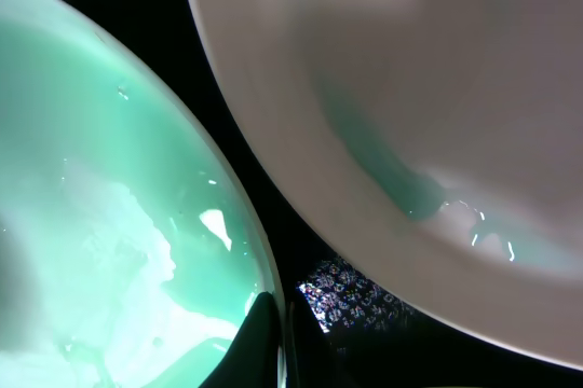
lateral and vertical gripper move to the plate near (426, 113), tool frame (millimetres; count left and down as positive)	(-38, -53)
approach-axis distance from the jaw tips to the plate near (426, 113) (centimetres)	1.5
